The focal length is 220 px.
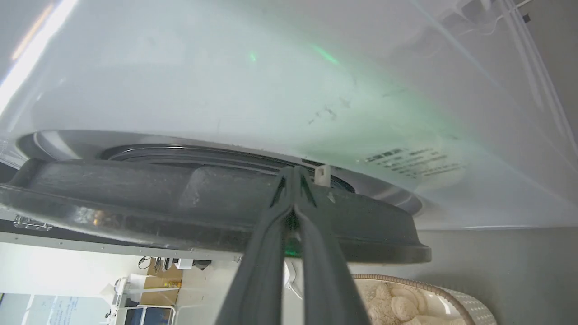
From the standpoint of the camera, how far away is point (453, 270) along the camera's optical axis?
1.533ft

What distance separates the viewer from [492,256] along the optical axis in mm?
424

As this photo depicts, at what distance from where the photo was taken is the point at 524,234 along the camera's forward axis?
0.393 metres

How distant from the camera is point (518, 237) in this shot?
1.309ft

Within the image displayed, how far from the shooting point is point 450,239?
49.4cm

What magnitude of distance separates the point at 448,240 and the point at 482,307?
0.497ft

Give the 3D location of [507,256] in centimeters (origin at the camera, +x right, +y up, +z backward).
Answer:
(41.8, -18.4, -40.6)

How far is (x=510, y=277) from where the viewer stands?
1.286 ft

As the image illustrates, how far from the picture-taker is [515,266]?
39.2cm

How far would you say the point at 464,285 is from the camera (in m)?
0.443

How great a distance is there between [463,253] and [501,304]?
0.346 feet

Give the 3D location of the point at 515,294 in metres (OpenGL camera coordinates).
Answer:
(0.413, -0.246, -0.379)

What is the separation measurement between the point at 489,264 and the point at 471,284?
53 millimetres

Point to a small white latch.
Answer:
(322, 175)
